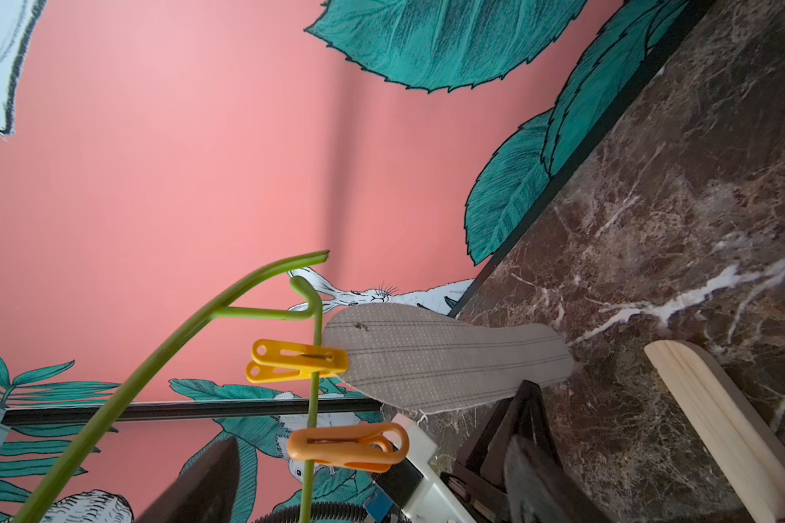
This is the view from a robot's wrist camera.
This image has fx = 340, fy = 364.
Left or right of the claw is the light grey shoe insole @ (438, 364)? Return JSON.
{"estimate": "right"}
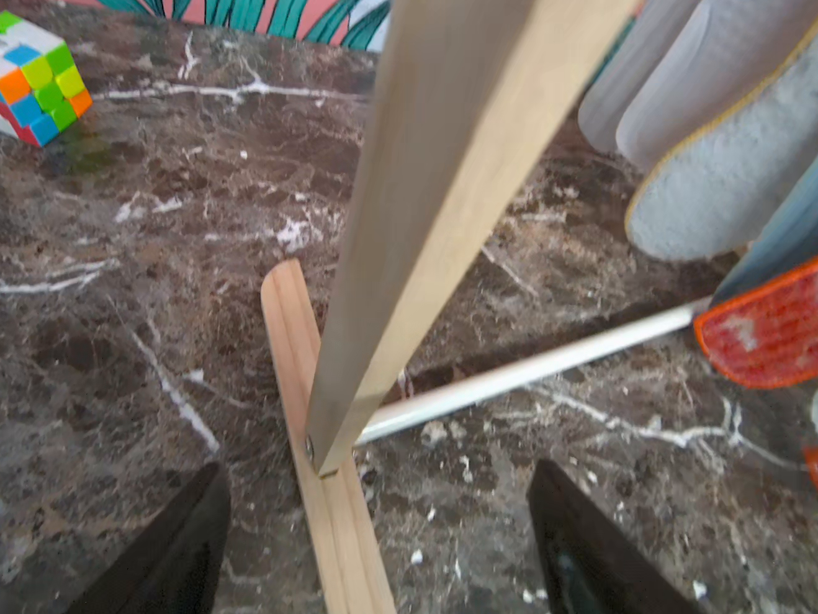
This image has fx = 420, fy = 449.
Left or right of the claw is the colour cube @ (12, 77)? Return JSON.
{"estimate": "left"}
